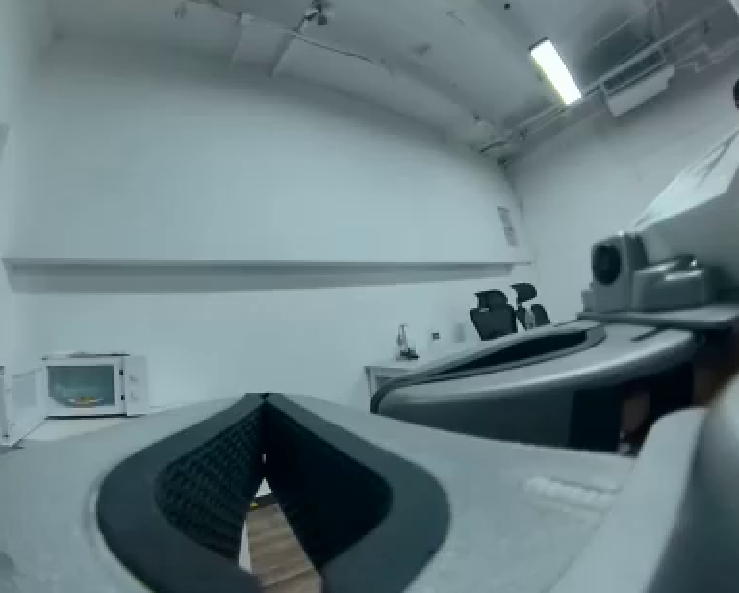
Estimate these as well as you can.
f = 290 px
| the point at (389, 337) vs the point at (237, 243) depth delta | 0.91 m. |
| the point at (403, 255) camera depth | 2.46 m. |
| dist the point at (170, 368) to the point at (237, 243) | 0.80 m. |
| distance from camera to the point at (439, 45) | 2.33 m. |
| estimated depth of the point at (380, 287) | 2.42 m. |
